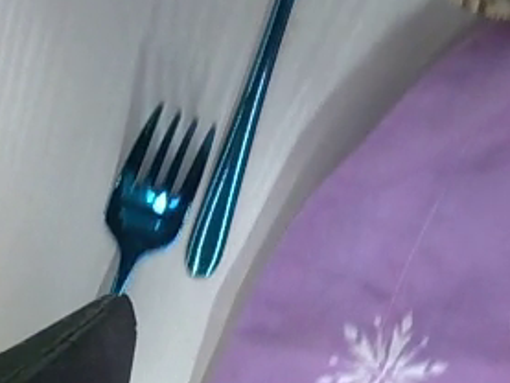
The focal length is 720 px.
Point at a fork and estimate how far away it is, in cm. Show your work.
Pixel: (146, 205)
Edges: (112, 189), (183, 219)
Apparent size = sqrt((183 - 112)^2 + (219 - 189)^2) = 77 px
Real size: about 2.3 cm
Distance = focal length * real size / apparent size = 720 * 2.3 / 77 = 21.5 cm
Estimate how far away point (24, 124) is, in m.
0.209
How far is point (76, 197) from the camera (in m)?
0.220
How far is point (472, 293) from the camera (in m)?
0.245
